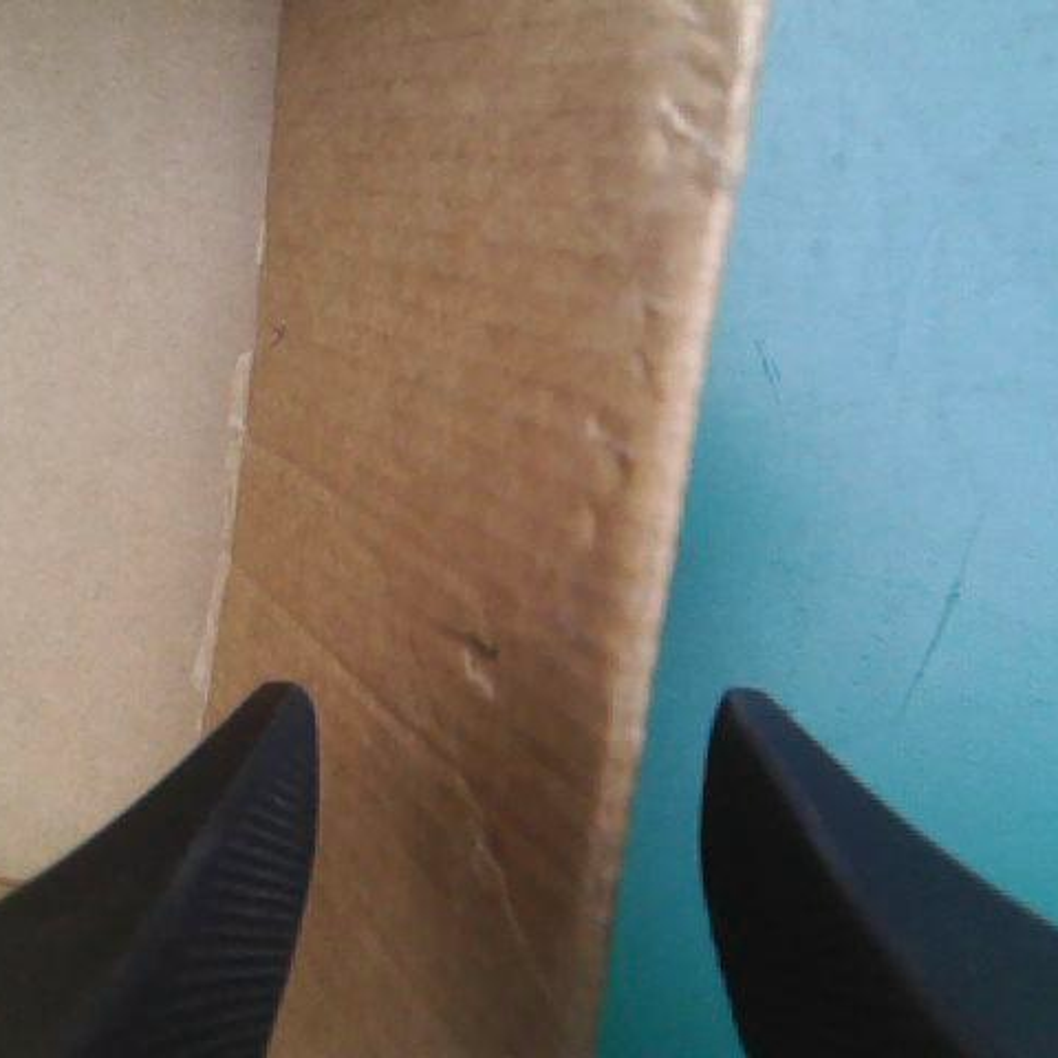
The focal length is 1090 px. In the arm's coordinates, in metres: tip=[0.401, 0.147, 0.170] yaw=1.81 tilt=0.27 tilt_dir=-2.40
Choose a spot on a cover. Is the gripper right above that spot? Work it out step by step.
Cover: at (479, 441)
Going straight down, the gripper lands at: (510, 764)
Offset right in the image ≈ -0.004 m
Offset up in the image ≈ 0.036 m
Image right, in the arm's axes = (cos(yaw), sin(yaw)) = (cos(1.81), sin(1.81)) = (-0.237, 0.972)
Image up, in the arm's axes = (-sin(yaw), cos(yaw)) = (-0.972, -0.237)
Move = offset right × image right + offset up × image up = -0.004 × (-0.237, 0.972) + 0.036 × (-0.972, -0.237) = (-0.034, -0.012) m
New position = tip + move = (0.401, 0.147) + (-0.034, -0.012) = (0.367, 0.135) m
Length of the move = √((-0.034)² + (-0.012)²) = 0.036 m
Lined up (within 0.02 m)? 0.036 ≥ 0.02, so no
